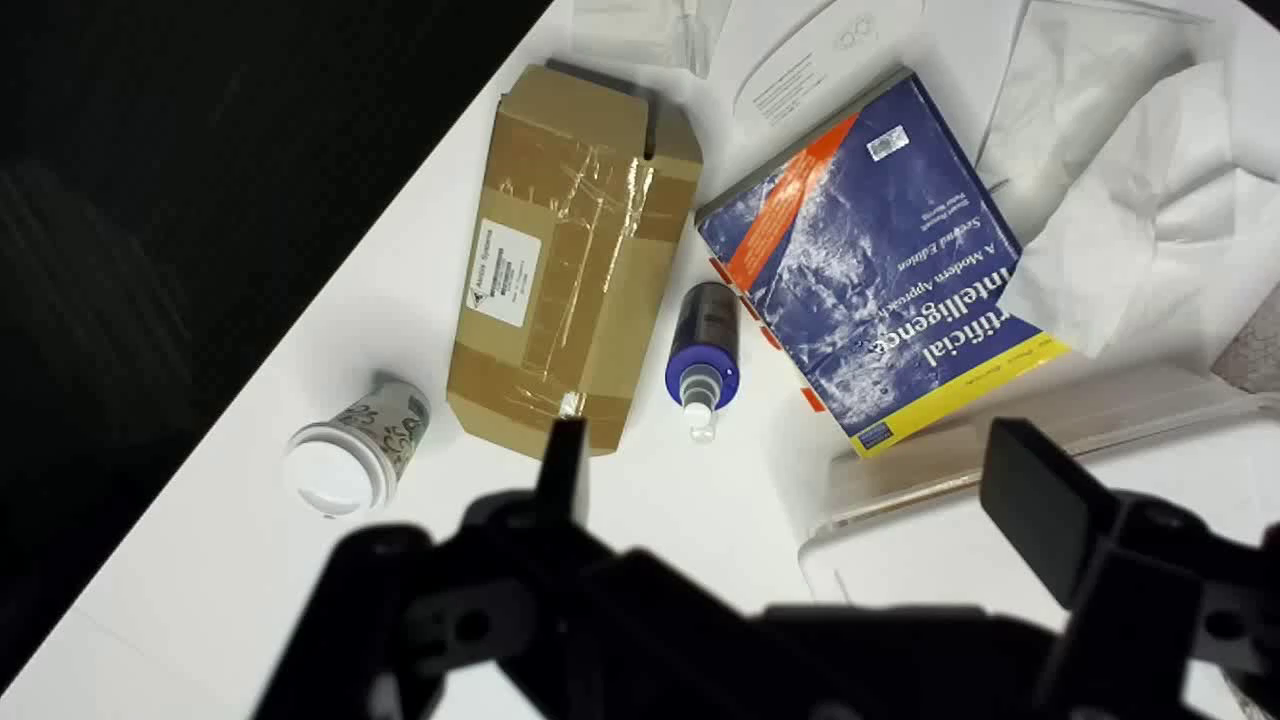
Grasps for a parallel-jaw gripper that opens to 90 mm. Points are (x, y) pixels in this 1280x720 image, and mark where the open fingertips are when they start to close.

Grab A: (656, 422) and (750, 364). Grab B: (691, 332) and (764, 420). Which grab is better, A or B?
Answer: A

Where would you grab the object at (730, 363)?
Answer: [[645, 372], [759, 397]]

